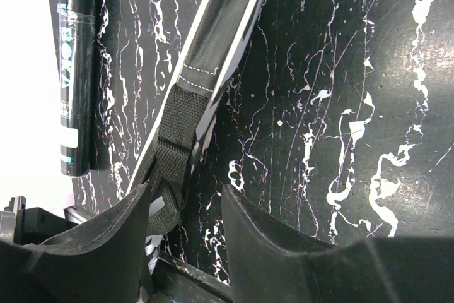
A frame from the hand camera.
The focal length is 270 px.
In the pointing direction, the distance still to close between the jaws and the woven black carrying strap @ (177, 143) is 4 in.
